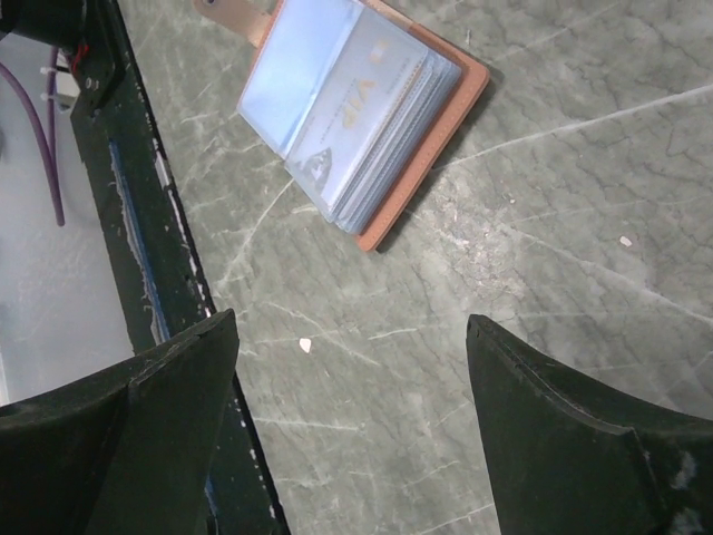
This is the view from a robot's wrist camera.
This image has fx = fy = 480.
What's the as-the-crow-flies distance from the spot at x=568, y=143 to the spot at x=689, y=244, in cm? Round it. 6 cm
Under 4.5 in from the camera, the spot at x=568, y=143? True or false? false
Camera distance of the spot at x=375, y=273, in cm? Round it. It's about 26 cm away.
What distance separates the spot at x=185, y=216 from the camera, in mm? 381 mm from the camera.
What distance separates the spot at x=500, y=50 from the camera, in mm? About 212 mm from the camera.
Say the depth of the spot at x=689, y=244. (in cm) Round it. 17 cm or so.
